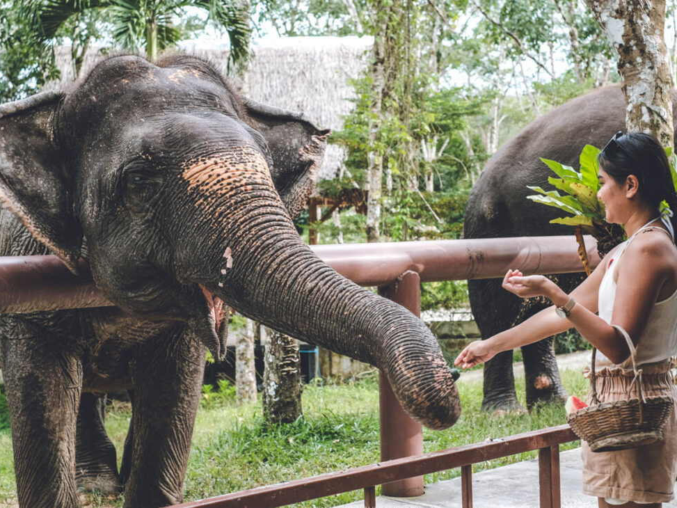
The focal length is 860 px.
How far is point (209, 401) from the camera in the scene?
9.57 meters

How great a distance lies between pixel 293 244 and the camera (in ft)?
8.35

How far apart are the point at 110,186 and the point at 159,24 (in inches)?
254

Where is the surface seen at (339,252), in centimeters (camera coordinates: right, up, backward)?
(0, 0, -315)

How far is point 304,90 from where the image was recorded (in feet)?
54.5

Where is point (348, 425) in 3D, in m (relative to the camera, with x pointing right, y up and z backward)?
(0.06, -1.08, -5.39)

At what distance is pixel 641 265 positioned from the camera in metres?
2.12

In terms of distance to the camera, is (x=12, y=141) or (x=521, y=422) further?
(x=521, y=422)

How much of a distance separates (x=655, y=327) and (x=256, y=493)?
3.85 feet

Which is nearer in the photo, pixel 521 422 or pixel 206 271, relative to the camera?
pixel 206 271

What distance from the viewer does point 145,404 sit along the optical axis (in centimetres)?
336

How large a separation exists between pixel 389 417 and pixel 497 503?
0.62m

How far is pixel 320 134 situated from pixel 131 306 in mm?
1083

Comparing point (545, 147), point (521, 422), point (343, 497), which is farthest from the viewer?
point (545, 147)

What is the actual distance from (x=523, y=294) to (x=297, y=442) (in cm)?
335

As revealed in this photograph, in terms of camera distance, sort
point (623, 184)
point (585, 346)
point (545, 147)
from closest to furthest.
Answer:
point (623, 184), point (545, 147), point (585, 346)

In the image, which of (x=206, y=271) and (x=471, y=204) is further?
(x=471, y=204)

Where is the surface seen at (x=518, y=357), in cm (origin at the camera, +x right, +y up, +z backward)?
(267, -153, -1261)

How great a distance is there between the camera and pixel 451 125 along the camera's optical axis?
1519cm

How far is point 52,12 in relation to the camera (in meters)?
8.15

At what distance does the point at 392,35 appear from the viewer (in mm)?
8044

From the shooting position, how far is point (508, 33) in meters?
10.9

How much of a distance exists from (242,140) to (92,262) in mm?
652
